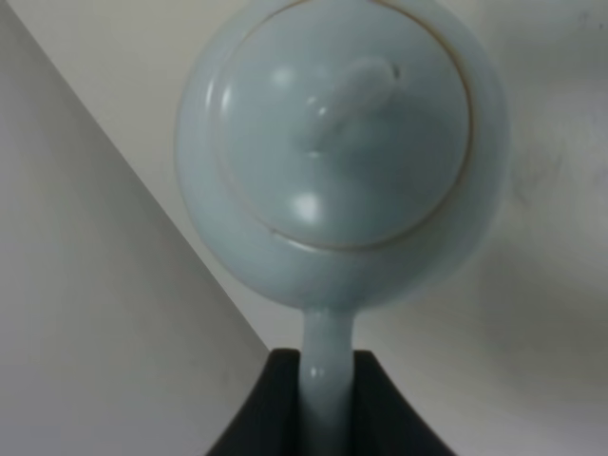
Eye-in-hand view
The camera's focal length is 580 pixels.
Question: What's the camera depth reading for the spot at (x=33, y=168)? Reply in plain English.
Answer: It's about 0.371 m away.

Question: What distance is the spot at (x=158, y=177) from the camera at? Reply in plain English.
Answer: Somewhere near 0.353 m.

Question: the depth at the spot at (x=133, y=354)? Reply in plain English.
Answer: The spot at (x=133, y=354) sits about 0.353 m away.

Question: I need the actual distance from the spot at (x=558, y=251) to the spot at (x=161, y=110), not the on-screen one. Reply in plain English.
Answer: Around 0.218 m.

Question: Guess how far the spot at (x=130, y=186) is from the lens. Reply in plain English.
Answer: The spot at (x=130, y=186) sits about 0.389 m away.

